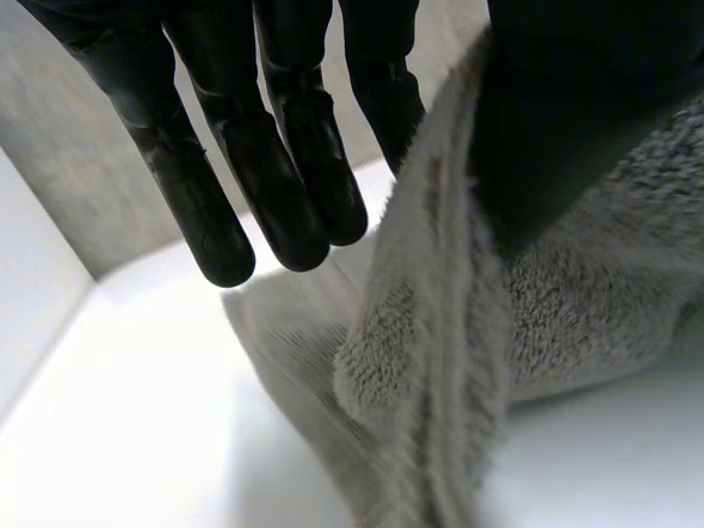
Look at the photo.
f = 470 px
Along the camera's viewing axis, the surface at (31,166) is 22.9 in out.
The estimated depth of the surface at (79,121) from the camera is 22.6 in.
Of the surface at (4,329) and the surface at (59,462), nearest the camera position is the surface at (59,462).
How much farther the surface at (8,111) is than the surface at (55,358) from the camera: 4.1 in.
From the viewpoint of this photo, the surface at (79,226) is 24.4 in away.
